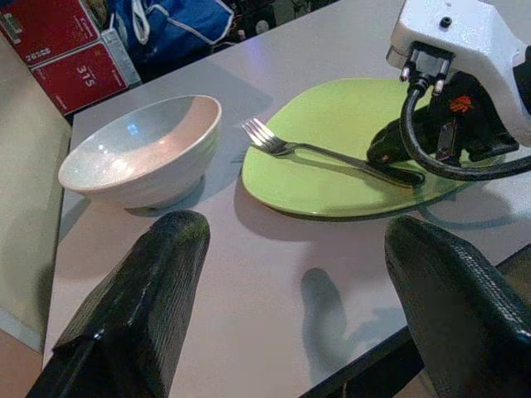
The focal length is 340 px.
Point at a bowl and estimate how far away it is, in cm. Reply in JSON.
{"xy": [144, 161], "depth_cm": 36.4}
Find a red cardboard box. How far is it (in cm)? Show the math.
Pixel: (84, 76)
Edges: (46, 92), (116, 63)
Size in the image = sqrt((116 - 46)**2 + (92 - 63)**2) = 76 px
True size ~ 14.9 cm
Depth = focal length * true size / size in the image = 340 * 14.9 / 76 = 66.7 cm
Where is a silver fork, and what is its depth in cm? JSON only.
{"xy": [264, 138], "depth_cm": 34.7}
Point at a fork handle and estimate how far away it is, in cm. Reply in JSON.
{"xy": [406, 178], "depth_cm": 25.5}
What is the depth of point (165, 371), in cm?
7.1
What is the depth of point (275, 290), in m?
0.223
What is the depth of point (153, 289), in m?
0.063
